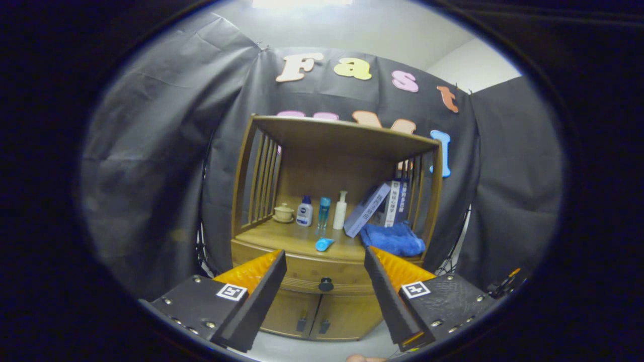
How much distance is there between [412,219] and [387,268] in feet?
1.483

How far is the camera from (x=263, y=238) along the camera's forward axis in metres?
0.430

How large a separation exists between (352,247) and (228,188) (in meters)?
0.608

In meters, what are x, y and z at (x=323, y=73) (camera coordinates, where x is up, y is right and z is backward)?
(0.788, -0.014, -0.757)

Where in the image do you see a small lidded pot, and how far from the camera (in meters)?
(284,212), 0.615 meters

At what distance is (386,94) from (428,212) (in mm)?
797

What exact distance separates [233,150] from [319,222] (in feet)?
1.800

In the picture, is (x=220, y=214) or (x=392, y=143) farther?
(x=220, y=214)

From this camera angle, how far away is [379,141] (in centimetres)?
46.6

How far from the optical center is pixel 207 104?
51.8 cm

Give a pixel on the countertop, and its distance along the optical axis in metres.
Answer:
(297, 239), 0.481 metres

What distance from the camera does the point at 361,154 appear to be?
0.659 meters

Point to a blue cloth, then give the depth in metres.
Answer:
(394, 239), 0.398 metres

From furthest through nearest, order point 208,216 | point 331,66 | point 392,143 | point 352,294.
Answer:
point 331,66 > point 208,216 > point 392,143 > point 352,294

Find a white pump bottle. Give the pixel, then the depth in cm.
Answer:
(340, 210), 66.6 cm

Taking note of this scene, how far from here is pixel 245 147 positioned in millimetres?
371

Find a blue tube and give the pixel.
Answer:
(324, 244)

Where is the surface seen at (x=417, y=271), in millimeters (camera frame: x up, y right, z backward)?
(-69, 65, -89)

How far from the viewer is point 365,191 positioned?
719 millimetres

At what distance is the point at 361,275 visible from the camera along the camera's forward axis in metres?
0.364

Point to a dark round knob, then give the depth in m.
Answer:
[326,285], 0.336 m

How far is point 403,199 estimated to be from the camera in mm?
549
